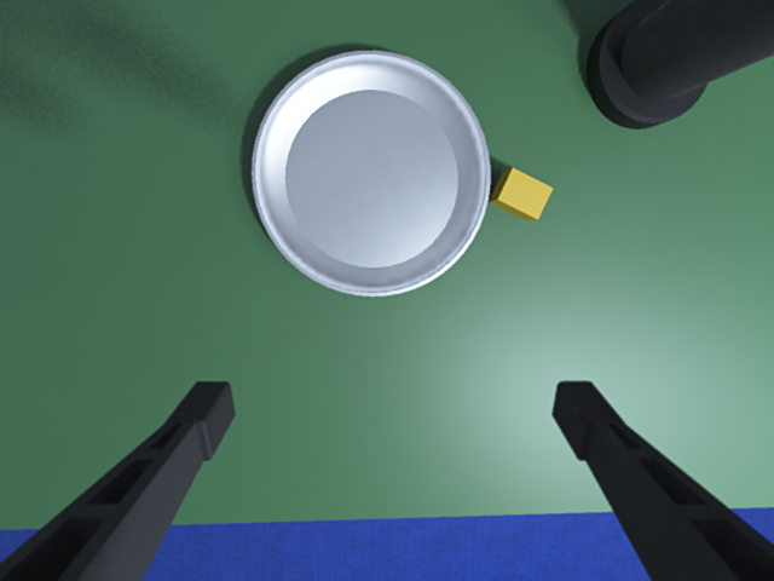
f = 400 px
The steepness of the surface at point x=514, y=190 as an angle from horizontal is 0°.
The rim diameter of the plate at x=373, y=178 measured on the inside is 7 inches.
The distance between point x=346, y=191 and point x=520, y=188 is 5 inches.
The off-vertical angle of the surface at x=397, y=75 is 60°.
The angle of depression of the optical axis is 81°.
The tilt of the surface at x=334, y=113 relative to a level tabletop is 0°.
